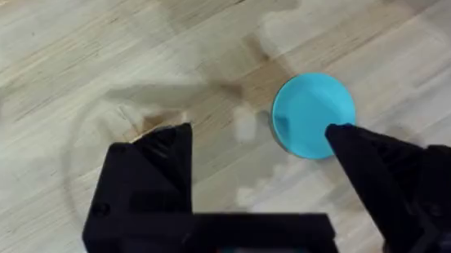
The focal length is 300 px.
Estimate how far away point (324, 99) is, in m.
0.403
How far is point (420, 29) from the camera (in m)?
0.425
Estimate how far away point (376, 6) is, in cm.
42.0
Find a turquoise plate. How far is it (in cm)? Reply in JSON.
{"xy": [310, 113], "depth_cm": 40.1}
